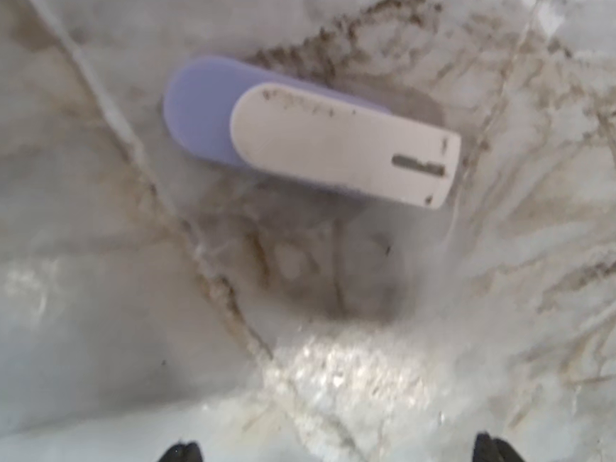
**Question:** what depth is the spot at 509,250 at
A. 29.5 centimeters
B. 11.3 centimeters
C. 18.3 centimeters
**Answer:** B. 11.3 centimeters

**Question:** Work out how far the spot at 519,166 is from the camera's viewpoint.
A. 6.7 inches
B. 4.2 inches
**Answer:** B. 4.2 inches

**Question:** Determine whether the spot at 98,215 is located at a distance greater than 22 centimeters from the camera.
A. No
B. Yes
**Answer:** A. No

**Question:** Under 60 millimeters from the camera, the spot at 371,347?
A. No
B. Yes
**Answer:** A. No

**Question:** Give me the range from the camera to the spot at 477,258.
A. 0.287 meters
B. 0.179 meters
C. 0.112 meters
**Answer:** C. 0.112 meters

